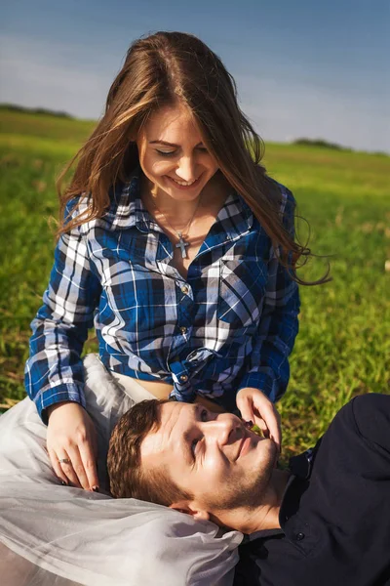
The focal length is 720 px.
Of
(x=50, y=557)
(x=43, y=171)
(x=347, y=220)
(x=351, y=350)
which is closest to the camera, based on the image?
(x=50, y=557)

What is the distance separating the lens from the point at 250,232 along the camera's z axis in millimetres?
2922

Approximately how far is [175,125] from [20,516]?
1.44 meters

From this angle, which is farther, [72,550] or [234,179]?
[234,179]

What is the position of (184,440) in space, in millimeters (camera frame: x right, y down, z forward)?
(-36, 524, 2543)

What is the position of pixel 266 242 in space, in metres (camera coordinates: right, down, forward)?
(0.30, -0.21, 3.01)

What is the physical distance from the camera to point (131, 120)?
8.65ft

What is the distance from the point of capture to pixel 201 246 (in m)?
2.90

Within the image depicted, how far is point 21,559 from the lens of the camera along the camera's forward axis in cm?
221

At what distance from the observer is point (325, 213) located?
12695mm

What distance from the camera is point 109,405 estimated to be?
2.94 meters

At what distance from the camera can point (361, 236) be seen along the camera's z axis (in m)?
9.82

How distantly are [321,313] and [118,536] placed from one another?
3707 mm

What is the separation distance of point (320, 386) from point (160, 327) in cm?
184

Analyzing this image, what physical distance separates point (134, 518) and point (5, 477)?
50cm

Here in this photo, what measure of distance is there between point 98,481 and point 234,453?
582mm

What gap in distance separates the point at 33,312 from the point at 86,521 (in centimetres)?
306

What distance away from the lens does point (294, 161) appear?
28359 mm

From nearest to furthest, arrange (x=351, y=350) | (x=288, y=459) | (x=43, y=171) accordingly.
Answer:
(x=288, y=459) → (x=351, y=350) → (x=43, y=171)

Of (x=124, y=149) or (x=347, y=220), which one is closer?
(x=124, y=149)

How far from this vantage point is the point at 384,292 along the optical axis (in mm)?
6707

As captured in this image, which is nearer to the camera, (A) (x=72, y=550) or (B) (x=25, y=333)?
(A) (x=72, y=550)

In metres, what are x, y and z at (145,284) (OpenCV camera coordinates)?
(-0.20, -0.03, 2.84)
